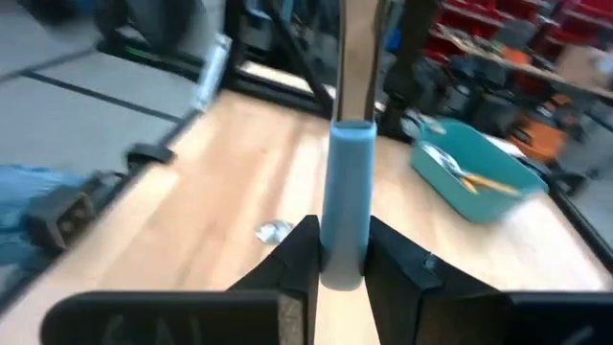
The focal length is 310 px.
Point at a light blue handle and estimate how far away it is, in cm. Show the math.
Pixel: (346, 218)
Opposite edges: (324, 202), (370, 207)
Span in the image = √((370 - 324)² + (207 - 202)²) = 46 px
Real span ≈ 1.2 cm
Depth = focal length × real span / span in the image = 310 × 1.2 / 46 = 8.1 cm
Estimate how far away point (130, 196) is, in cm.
36.7
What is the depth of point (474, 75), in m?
2.969
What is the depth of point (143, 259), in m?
0.311
